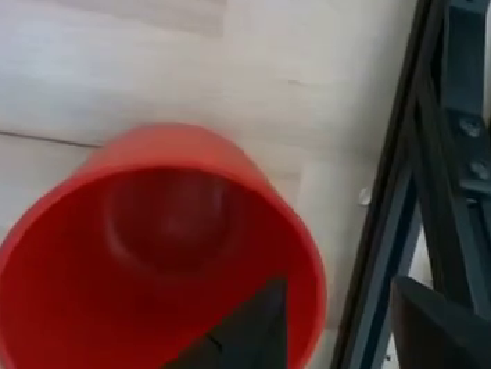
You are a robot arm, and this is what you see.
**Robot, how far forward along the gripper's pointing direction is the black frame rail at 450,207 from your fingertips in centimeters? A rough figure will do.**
6 centimeters

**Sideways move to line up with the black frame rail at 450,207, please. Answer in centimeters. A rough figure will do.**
right by 4 centimeters

